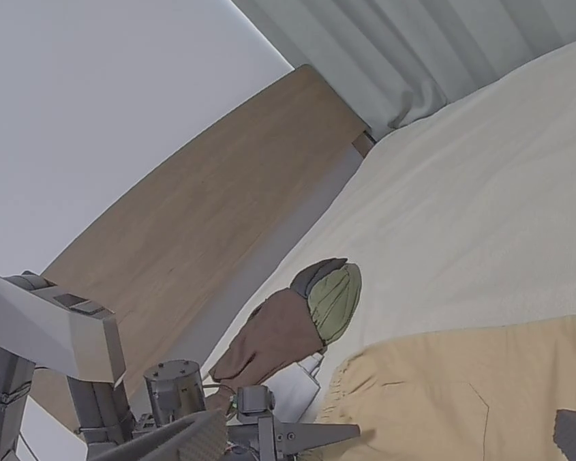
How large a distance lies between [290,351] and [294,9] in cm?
128.2

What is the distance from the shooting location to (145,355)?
0.946m

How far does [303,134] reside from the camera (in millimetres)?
1359

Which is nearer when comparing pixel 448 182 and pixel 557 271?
pixel 557 271

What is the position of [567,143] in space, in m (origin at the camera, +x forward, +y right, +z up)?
(0.426, 0.423, 0.142)

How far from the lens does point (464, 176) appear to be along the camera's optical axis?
62.0 centimetres

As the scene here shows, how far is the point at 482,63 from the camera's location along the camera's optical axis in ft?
3.316

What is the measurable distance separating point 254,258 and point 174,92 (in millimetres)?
661

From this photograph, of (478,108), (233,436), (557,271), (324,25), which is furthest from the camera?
(324,25)

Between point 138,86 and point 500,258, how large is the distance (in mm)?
1255

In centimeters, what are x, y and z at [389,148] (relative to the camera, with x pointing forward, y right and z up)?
(125.1, 36.5, 30.7)

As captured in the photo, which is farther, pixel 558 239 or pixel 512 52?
pixel 512 52

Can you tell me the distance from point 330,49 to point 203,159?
662 mm

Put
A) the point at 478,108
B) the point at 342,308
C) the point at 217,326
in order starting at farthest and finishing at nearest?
the point at 217,326 > the point at 478,108 > the point at 342,308

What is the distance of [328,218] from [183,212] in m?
0.449

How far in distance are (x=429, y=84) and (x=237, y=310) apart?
3.446 feet

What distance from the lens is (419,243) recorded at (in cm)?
56.9

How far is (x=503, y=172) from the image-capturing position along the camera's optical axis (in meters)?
0.517

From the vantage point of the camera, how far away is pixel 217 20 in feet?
4.584

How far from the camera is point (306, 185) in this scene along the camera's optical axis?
130.8cm

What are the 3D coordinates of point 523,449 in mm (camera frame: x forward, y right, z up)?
(181, 153, -155)

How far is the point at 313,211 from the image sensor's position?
4.241 feet

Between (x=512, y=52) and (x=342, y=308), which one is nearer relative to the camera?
(x=342, y=308)
